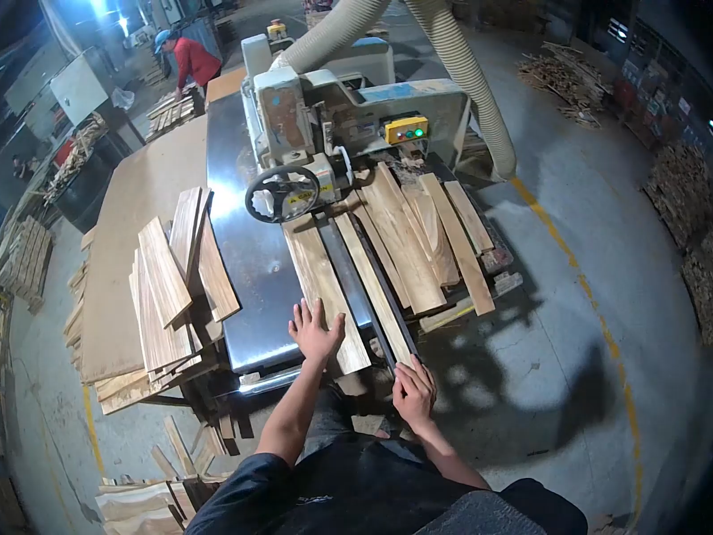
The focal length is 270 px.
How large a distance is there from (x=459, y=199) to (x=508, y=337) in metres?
1.067

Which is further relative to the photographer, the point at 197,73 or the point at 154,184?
the point at 197,73

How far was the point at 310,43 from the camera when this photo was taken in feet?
2.012

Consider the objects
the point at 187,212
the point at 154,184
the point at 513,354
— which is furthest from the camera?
the point at 513,354

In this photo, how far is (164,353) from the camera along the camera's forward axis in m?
0.607

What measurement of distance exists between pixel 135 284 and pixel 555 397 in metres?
2.307

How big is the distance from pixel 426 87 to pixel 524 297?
1.428 m

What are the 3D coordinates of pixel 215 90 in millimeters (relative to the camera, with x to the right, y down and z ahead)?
(-1032, -1333, 1534)

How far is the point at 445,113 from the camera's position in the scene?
0.891 m

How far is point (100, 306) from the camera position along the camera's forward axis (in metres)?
0.765

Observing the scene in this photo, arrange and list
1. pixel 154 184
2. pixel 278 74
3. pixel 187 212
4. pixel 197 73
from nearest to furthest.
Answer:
pixel 278 74 < pixel 187 212 < pixel 154 184 < pixel 197 73

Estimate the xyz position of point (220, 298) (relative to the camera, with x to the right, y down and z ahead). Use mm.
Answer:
(-398, 92, 729)

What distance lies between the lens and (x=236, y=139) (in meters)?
1.113

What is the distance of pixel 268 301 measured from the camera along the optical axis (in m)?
0.737

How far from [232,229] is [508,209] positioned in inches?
79.41

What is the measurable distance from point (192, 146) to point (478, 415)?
217.5cm

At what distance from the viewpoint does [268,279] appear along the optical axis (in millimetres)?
770

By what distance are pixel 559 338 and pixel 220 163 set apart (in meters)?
2.192

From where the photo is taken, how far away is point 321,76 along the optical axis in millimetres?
616

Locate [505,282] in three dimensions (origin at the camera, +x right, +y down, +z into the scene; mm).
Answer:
(481, 47, 789)

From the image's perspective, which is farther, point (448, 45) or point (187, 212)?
point (187, 212)

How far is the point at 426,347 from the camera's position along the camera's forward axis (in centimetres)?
146.8

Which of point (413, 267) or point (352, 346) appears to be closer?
point (352, 346)
